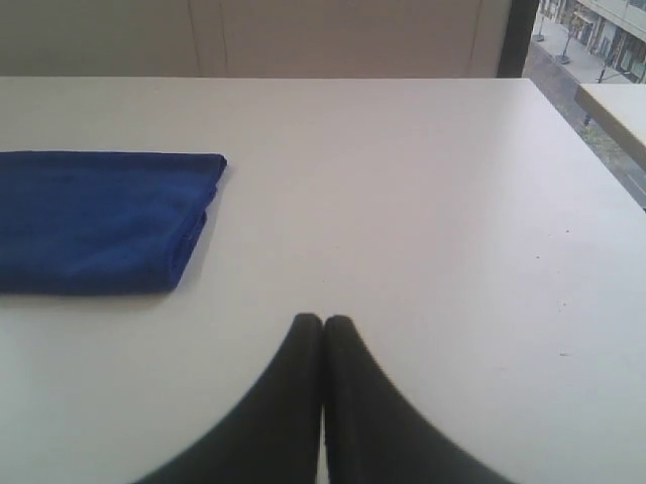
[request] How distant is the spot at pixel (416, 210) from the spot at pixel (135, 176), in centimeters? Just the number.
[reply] 25.8
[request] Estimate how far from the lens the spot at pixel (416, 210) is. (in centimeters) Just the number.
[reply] 43.3
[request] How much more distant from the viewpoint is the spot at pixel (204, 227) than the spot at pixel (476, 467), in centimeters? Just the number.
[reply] 35.2
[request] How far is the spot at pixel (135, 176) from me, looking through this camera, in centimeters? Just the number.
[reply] 46.3
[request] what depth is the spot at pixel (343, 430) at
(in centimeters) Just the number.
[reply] 7.2
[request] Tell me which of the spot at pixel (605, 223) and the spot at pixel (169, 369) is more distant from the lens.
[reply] spot at pixel (605, 223)
